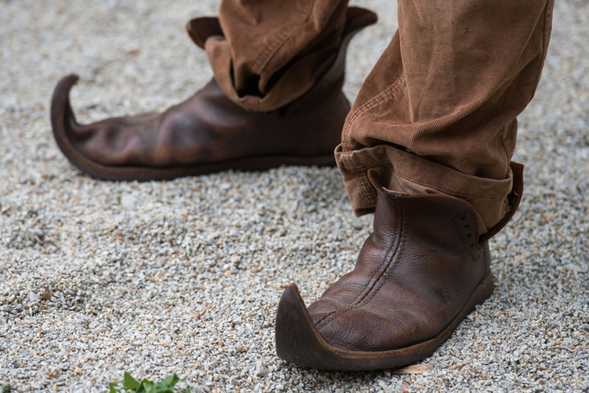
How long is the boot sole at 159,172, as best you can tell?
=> 33 centimeters.
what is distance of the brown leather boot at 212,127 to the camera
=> 92 centimeters.
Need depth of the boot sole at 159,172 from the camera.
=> 93 centimeters.
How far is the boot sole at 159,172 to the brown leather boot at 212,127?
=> 8 centimeters.
